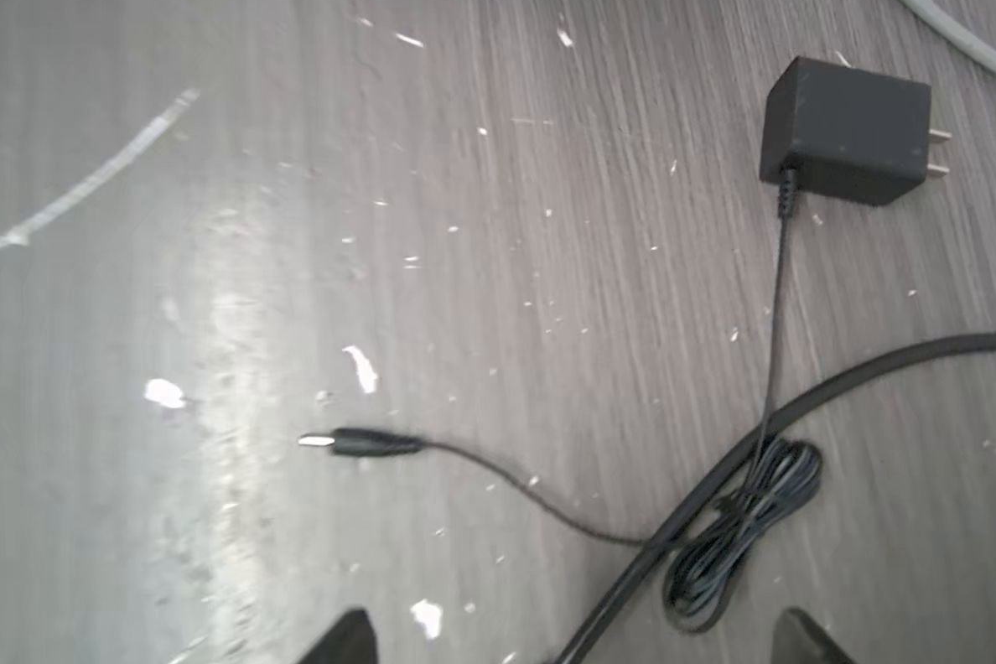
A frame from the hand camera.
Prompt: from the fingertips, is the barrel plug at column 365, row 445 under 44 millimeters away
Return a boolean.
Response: false

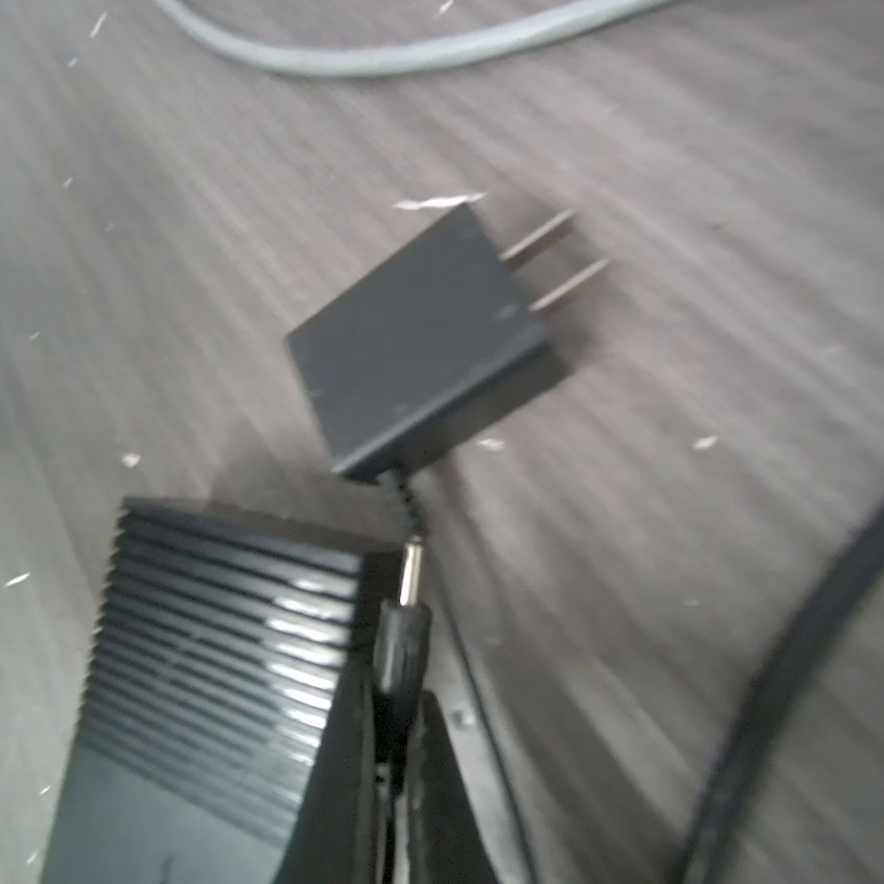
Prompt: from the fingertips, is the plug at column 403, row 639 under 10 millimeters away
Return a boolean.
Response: false

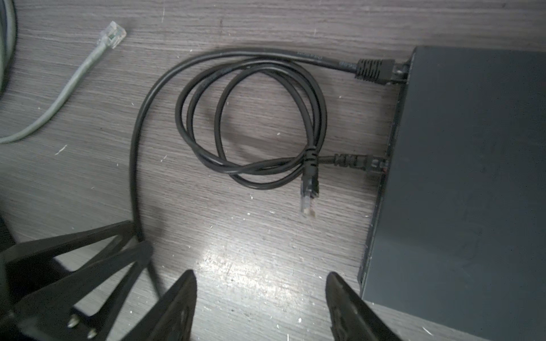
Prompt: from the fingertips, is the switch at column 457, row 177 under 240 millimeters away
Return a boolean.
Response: true

